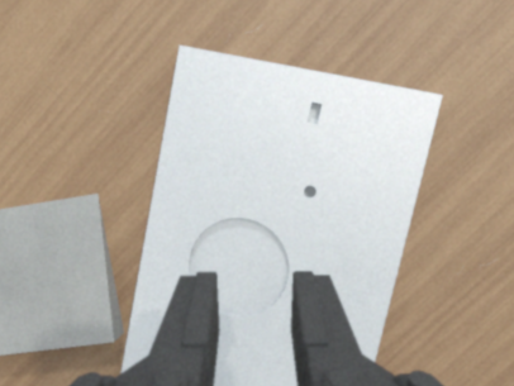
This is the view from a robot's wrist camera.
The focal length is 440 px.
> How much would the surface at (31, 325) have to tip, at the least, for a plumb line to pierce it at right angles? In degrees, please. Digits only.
10
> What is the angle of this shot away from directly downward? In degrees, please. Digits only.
7
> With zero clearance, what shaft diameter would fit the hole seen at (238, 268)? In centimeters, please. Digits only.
5
